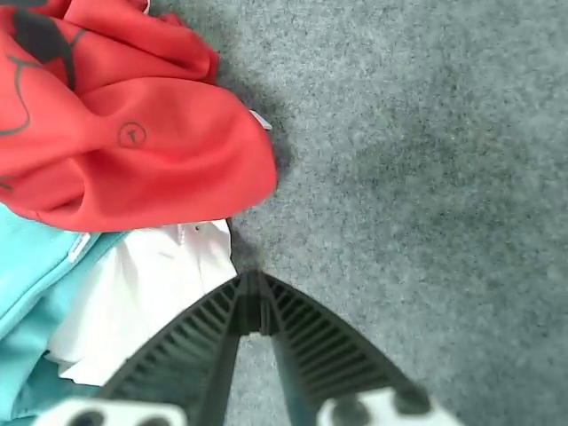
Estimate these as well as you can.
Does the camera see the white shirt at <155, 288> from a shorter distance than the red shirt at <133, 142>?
no
